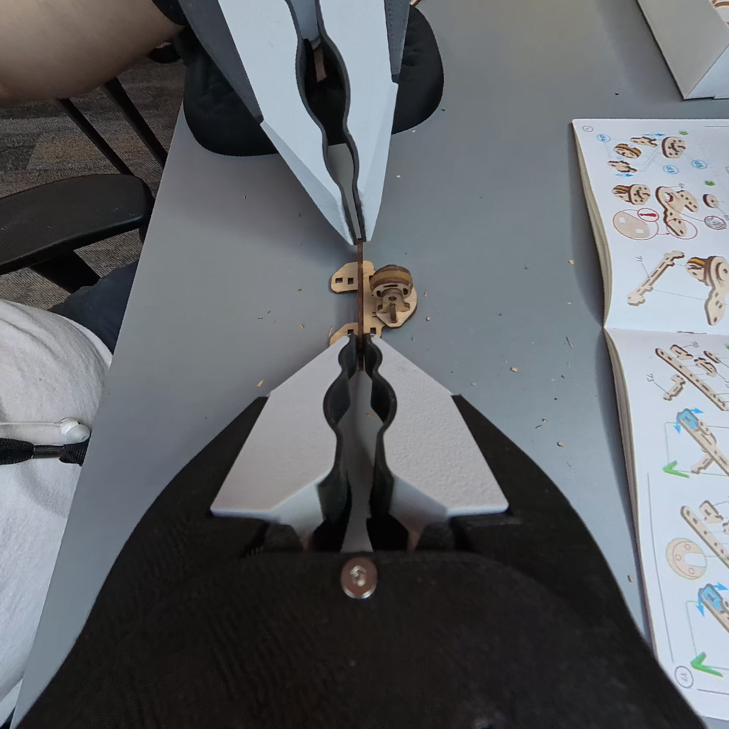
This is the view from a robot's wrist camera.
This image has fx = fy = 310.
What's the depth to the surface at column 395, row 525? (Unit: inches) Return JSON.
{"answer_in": 5.4}

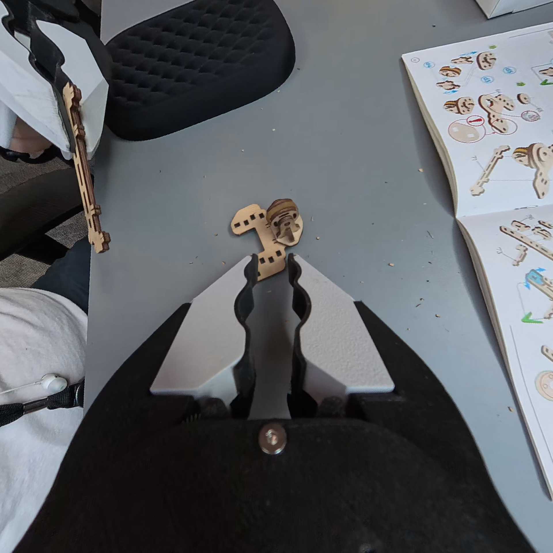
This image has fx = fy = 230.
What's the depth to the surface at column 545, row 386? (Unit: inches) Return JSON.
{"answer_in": 4.8}

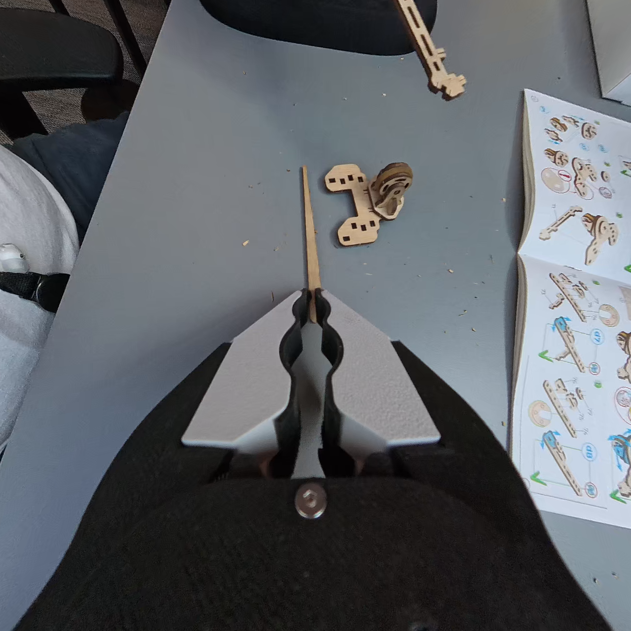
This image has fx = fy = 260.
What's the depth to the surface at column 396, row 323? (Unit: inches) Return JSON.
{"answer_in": 6.3}

